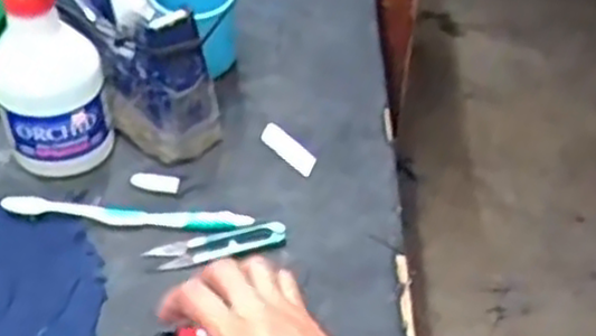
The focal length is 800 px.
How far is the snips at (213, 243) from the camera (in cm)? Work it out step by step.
Edge pixels: (145, 256), (281, 222)
True size across the line of sight ≈ 10.3 cm
Size in the image = √((281 - 145)² + (256 - 222)²) = 140 px
Depth = focal length × true size / size in the image = 800 × 10.3 / 140 = 58.9 cm
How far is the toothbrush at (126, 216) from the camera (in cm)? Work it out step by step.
Edge pixels: (1, 205), (250, 224)
True size across the line of sight ≈ 18.6 cm
Size in the image = √((250 - 1)² + (224 - 205)²) = 250 px
Depth = focal length × true size / size in the image = 800 × 18.6 / 250 = 59.5 cm
